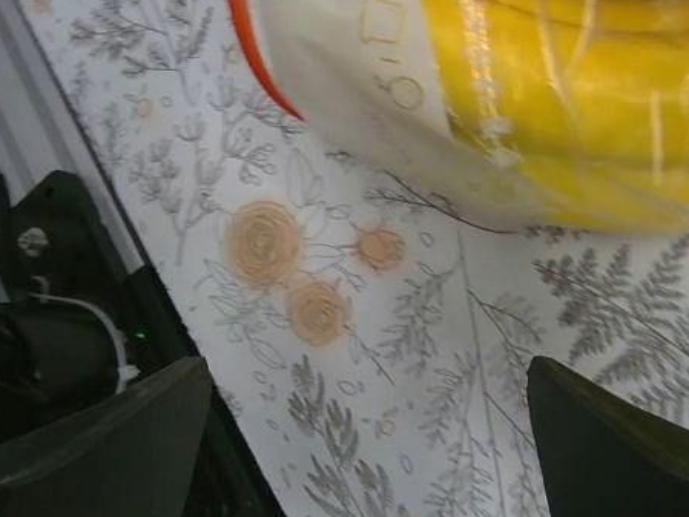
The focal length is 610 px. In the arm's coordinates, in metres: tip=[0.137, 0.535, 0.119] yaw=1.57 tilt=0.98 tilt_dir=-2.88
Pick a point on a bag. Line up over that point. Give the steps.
Bag: at (591, 72)
Where the gripper would land: (459, 355)
Gap right in the picture ≈ 0.055 m
Gap up in the picture ≈ 0.069 m
Picture right, in the arm's axes = (cos(yaw), sin(yaw)) = (cos(1.57), sin(1.57)) = (0.001, 1.000)
Picture up, in the arm's axes = (-sin(yaw), cos(yaw)) = (-1.000, 0.001)
Move = gap right × picture right + gap up × picture up = 0.055 × (0.001, 1.000) + 0.069 × (-1.000, 0.001) = (-0.069, 0.055) m
Goal = tip + move = (0.137, 0.535) + (-0.069, 0.055) = (0.068, 0.590) m
Length of the move = √((-0.069)² + 0.055²) = 0.088 m
Lined up to begin with (within 0.02 m)? 0.088 ≥ 0.02, so no
